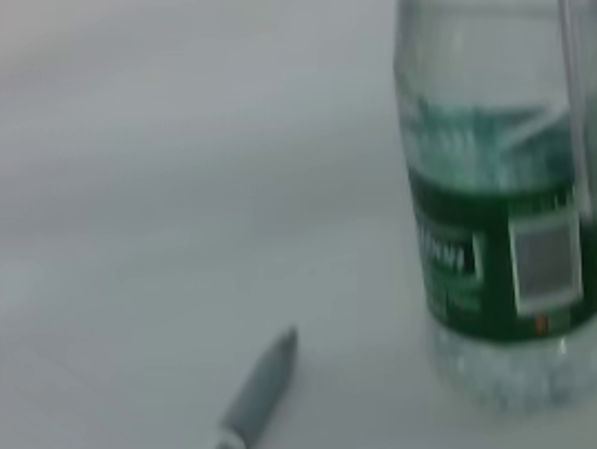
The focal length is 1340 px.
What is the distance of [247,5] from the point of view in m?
0.712

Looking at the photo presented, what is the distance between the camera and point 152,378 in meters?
0.461

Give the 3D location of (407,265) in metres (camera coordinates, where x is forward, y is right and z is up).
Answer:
(0.492, 0.040, -0.015)

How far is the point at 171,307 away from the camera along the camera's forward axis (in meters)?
0.495

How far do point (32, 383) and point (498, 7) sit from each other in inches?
8.51

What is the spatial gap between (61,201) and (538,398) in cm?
24.5

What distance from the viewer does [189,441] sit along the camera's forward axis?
43.0cm

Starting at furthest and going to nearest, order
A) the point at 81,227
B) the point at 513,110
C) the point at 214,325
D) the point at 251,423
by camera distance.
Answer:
the point at 81,227 → the point at 214,325 → the point at 251,423 → the point at 513,110

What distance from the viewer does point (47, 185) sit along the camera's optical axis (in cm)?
58.5

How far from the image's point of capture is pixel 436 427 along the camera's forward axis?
41.5cm

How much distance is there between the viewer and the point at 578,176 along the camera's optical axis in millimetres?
369

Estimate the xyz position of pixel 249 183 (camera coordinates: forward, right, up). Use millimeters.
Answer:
(560, -20, 17)

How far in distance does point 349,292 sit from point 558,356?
105 mm

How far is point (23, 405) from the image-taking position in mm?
461

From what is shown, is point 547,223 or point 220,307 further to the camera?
point 220,307

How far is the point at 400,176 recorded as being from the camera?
546 mm

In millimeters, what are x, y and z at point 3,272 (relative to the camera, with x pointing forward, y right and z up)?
(534, -112, -19)

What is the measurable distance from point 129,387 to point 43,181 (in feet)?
0.517

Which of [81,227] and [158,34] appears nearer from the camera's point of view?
[81,227]

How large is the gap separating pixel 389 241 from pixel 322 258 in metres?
0.026

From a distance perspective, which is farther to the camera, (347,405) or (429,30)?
(347,405)

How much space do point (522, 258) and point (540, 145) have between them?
1.39 inches

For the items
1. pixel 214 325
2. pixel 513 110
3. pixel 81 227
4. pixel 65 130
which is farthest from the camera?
pixel 65 130
